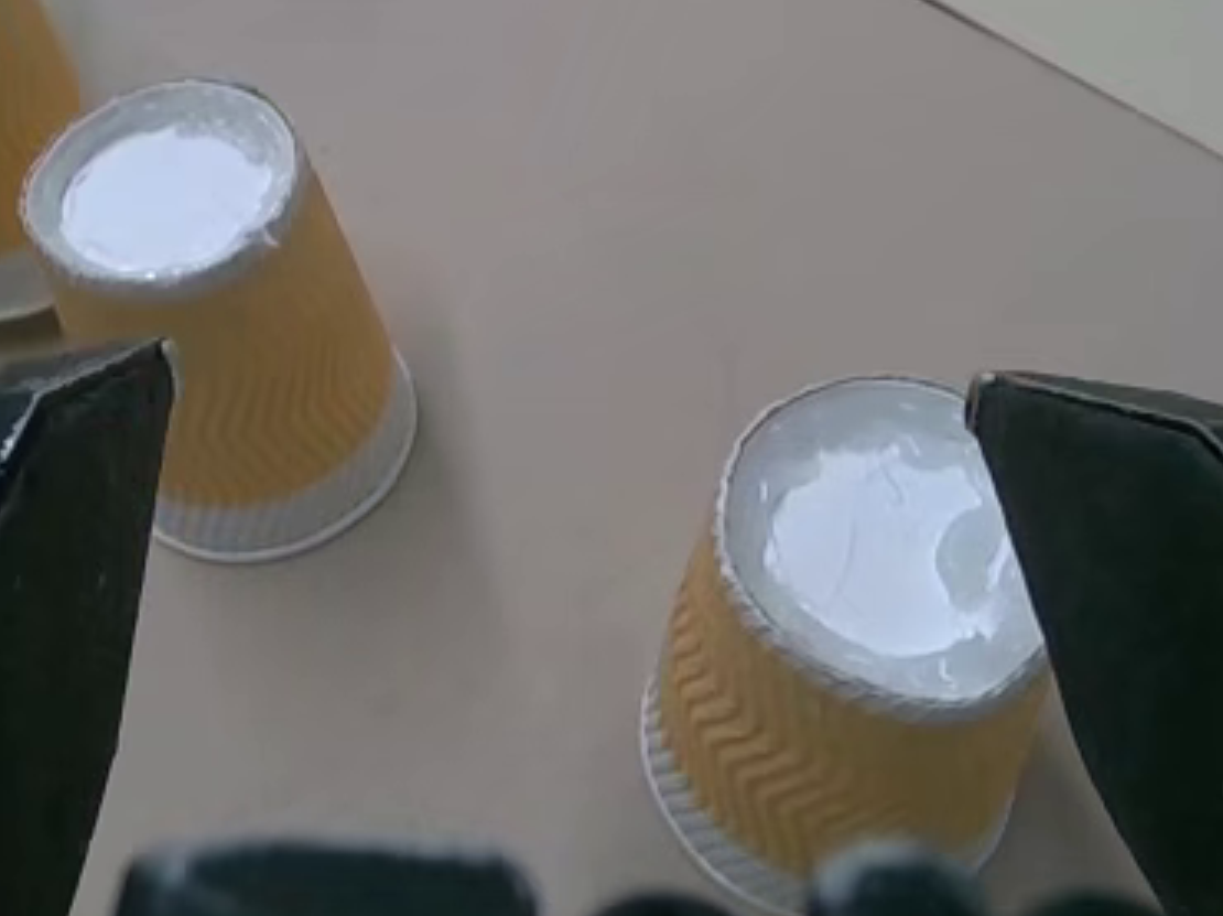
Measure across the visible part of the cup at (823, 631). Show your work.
Actual size ≈ 6.6 cm
Opposite edges: (765, 414), (879, 835)
Apparent size = √((879 − 765)² + (835 − 414)²) = 436 px
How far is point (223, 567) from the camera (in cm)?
28.3
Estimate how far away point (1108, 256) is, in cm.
31.5
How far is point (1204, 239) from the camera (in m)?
0.32
